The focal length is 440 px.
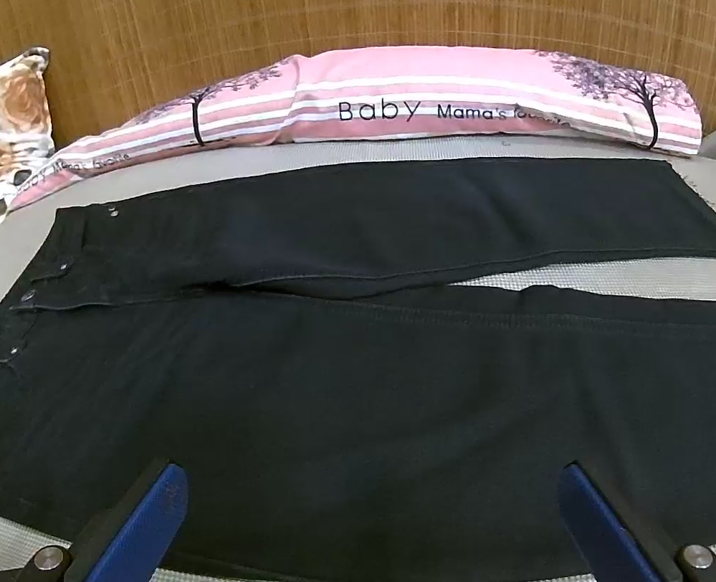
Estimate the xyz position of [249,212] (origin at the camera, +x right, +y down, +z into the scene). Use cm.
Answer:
(-10.4, -7.7, 41.7)

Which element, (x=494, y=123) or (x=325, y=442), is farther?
(x=494, y=123)

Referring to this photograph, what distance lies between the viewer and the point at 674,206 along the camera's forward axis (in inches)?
14.93

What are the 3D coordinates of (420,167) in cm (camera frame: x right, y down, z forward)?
(6.5, -13.2, 45.3)

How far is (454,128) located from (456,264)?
241mm

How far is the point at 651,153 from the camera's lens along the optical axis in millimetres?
475

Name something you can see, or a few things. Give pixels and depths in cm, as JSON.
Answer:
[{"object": "long pink striped pillow", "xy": [448, 99], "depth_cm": 47.2}]

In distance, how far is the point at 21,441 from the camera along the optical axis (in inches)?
9.33

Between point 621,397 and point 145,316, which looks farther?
point 145,316

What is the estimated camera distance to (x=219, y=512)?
203 millimetres

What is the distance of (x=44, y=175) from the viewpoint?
57.6 centimetres

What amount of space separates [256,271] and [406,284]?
0.11 m

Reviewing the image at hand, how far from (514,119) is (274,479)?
0.46 meters

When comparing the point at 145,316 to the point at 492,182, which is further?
the point at 492,182

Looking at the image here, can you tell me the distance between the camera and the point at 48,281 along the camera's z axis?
1.217 ft

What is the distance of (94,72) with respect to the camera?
64.5 centimetres

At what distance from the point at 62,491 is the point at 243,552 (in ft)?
0.43

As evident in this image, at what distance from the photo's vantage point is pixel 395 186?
42.6cm
